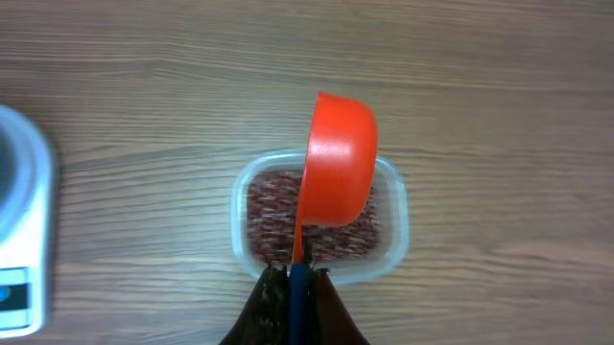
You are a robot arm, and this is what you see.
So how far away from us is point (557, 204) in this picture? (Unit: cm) 39.3
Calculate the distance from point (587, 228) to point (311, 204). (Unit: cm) 44.8
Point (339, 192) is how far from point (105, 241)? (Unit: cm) 29.5
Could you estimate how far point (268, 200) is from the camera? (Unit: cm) 30.0
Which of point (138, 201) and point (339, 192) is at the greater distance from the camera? point (138, 201)
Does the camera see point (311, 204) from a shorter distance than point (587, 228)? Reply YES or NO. YES
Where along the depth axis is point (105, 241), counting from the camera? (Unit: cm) 31.6
